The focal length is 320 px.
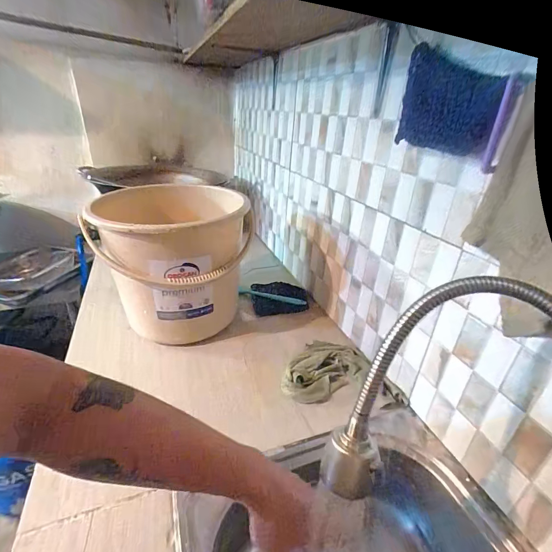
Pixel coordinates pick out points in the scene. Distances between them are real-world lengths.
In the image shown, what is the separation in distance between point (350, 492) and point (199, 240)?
0.42 metres

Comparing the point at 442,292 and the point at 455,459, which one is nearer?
the point at 442,292

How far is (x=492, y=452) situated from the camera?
428mm

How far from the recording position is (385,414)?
56.0 cm

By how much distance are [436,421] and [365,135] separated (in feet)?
1.62

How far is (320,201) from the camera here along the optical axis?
0.76 metres

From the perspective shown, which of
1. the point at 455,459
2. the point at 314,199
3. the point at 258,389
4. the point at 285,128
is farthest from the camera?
the point at 285,128

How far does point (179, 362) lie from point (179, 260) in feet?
0.71

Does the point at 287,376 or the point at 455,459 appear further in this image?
the point at 287,376

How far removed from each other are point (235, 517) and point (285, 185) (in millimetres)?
773

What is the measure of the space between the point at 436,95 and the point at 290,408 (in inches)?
20.23

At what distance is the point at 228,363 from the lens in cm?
65.4

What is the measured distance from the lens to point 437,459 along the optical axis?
490mm

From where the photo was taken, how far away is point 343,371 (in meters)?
0.63

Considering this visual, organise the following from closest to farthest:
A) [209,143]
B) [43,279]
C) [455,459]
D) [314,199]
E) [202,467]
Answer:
[202,467]
[455,459]
[314,199]
[43,279]
[209,143]

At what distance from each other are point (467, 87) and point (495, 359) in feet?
1.08

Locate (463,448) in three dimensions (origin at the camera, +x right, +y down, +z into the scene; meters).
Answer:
(0.273, 0.252, 0.468)

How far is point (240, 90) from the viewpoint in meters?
1.07

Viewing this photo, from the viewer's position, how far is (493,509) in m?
0.43

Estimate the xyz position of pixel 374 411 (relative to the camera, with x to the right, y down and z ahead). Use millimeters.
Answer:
(173, 238, 563)

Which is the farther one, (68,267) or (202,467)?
(68,267)

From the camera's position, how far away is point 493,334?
0.40 meters

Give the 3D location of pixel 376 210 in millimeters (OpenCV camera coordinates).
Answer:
(182, -118, 582)
